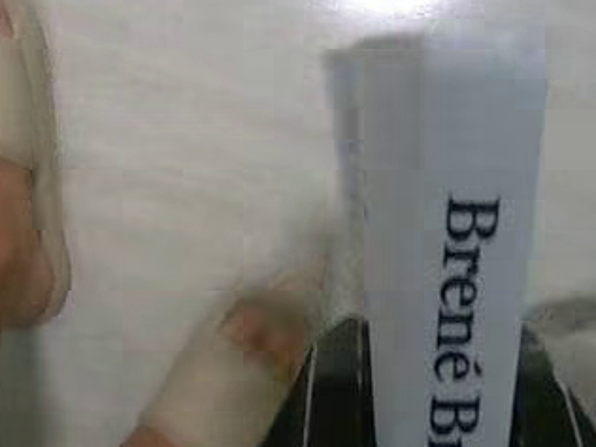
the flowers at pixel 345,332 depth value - flowers not found
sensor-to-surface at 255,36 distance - 0.582 m
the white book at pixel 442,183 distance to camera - 0.065 m
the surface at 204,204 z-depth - 0.599 m
